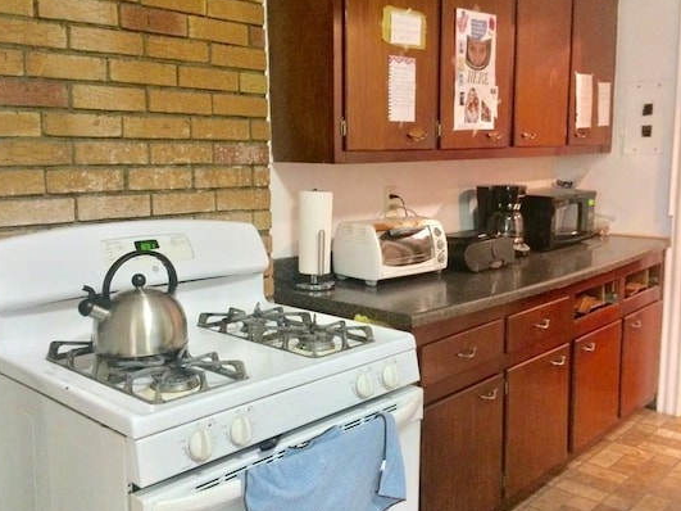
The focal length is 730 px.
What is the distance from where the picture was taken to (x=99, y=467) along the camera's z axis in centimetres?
137

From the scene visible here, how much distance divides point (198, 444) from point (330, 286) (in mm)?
1093

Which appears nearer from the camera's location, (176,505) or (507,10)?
(176,505)

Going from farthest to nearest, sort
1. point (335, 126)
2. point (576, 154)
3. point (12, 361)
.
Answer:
1. point (576, 154)
2. point (335, 126)
3. point (12, 361)

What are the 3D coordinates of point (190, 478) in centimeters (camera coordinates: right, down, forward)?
(-28, 42, 138)

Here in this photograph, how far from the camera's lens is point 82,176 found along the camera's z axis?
1.90 m

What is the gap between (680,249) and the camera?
352cm

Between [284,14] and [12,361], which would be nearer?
[12,361]

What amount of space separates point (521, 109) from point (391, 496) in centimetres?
187

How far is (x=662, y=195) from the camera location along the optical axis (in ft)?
11.8

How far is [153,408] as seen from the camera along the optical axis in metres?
1.35

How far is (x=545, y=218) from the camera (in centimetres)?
324

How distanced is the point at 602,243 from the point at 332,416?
7.44 feet

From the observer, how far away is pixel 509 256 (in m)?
2.87

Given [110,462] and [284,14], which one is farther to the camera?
[284,14]

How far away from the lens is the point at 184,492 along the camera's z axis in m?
1.35

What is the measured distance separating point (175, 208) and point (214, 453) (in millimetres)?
902

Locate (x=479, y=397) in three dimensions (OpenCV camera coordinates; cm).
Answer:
(45, 46, 234)

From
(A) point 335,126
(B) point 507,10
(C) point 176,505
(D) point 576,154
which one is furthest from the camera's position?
(D) point 576,154

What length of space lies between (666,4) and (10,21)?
298 centimetres

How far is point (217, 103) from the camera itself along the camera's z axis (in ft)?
7.21

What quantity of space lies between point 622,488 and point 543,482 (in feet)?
1.01

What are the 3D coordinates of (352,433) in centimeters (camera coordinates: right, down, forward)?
(3, 39, 162)
